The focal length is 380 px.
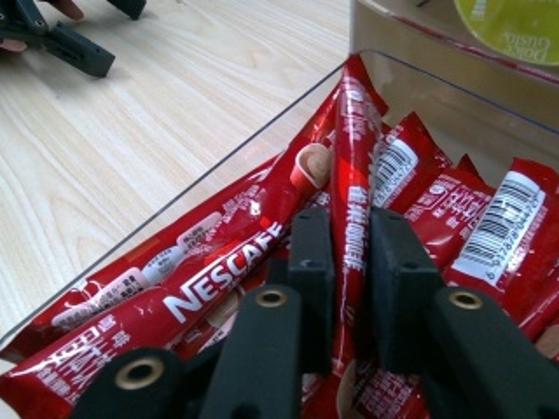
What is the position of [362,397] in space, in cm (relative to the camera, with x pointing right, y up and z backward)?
(1.6, -3.7, -7.4)

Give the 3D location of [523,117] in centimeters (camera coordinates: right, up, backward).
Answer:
(7.6, 2.9, -11.2)

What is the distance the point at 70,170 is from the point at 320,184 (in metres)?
0.186

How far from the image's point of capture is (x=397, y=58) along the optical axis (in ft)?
0.435

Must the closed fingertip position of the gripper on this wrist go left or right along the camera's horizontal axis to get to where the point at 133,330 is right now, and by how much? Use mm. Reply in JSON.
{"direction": "left", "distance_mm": 53}

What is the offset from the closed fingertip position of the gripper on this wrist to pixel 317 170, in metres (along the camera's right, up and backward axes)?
(-0.005, 0.019, -0.011)

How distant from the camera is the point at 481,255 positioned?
3.71 inches

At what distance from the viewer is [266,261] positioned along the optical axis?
11.3 cm

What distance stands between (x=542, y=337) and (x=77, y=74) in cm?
34.7

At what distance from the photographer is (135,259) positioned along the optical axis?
11.4cm

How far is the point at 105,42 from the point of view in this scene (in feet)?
1.136

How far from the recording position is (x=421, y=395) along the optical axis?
71 millimetres

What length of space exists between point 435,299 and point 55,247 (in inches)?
7.96

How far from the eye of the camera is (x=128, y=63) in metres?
0.320

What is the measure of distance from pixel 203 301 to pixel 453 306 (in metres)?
0.063

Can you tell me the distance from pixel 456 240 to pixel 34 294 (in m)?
0.191

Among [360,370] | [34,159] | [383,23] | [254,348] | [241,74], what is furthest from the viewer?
[241,74]

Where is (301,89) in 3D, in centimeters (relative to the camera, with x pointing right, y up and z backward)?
(1.6, 8.6, -27.2)

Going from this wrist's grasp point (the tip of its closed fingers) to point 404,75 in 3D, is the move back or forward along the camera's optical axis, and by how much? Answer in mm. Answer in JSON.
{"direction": "forward", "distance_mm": 27}

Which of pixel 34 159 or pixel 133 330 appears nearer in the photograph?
pixel 133 330

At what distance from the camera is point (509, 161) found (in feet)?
0.402

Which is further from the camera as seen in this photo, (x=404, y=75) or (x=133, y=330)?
(x=404, y=75)

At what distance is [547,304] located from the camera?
9.4 cm

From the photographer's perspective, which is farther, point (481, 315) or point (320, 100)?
point (320, 100)

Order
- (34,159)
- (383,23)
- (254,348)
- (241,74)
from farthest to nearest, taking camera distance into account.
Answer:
1. (241,74)
2. (34,159)
3. (383,23)
4. (254,348)

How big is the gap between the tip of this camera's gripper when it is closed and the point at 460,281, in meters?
0.036

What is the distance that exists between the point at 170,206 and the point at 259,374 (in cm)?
17.4
